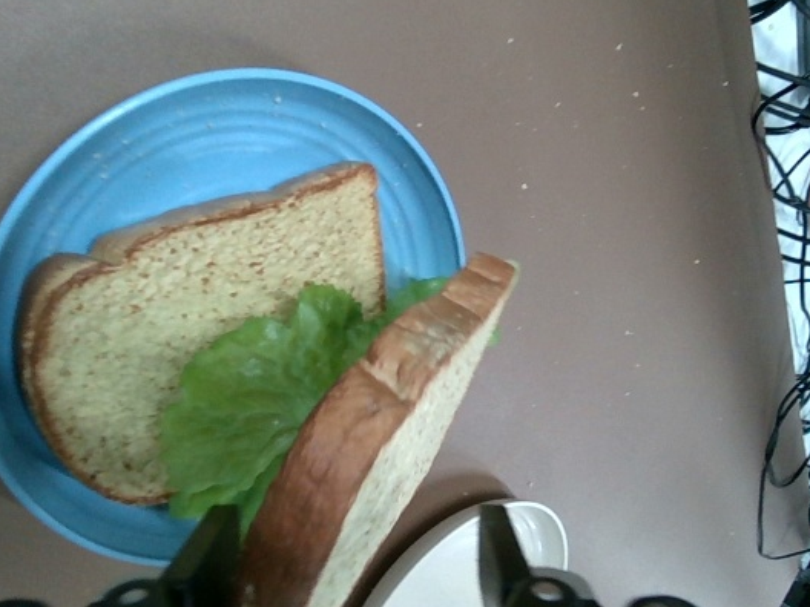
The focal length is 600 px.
Relative to the gripper, the slice located at [112, 319] is on the left.
Relative to where the gripper currently aims, the blue plate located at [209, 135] lies 58 mm left and 119 mm up.
The approach depth from the fingertips to the blue plate is about 61 mm.
In the gripper's frame, the slice located at [112, 319] sits relative to its pointing line, up or down, at 55 mm up.
